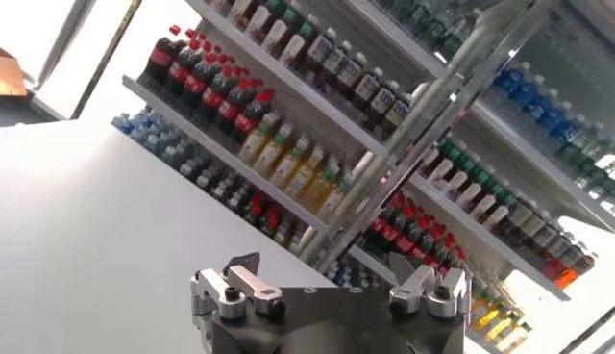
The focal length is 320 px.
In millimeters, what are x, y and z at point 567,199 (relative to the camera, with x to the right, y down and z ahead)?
(1120, 75, 1354)

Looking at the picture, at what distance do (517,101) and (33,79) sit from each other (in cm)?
235.9

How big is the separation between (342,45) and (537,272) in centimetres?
116.7

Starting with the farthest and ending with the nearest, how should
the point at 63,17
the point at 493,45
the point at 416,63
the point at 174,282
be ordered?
the point at 63,17 → the point at 416,63 → the point at 493,45 → the point at 174,282

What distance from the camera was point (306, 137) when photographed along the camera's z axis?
1.287 metres

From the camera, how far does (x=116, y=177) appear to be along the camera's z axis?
484 mm

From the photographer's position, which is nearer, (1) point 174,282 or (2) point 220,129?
(1) point 174,282

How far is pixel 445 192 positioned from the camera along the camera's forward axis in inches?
47.75

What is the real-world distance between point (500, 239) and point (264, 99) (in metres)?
1.068

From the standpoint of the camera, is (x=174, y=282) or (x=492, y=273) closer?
(x=174, y=282)

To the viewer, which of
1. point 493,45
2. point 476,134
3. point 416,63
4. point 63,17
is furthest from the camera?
point 63,17

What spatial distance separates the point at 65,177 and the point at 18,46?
75.71 inches

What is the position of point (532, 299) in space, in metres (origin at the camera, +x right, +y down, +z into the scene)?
(1.034, 0.538, 1.441)

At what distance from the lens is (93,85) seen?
1.028 meters

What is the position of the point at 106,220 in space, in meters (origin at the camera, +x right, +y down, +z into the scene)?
(-0.256, 0.049, 0.399)

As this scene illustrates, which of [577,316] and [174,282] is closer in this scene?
[174,282]

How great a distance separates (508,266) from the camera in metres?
1.616

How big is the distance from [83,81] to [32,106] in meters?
0.311

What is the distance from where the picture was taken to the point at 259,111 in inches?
44.36

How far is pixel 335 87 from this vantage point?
45.13 inches

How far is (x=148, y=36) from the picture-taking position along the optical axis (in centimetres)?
156.7

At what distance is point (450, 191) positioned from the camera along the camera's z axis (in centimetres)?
121.3

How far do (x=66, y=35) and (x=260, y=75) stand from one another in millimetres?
1125
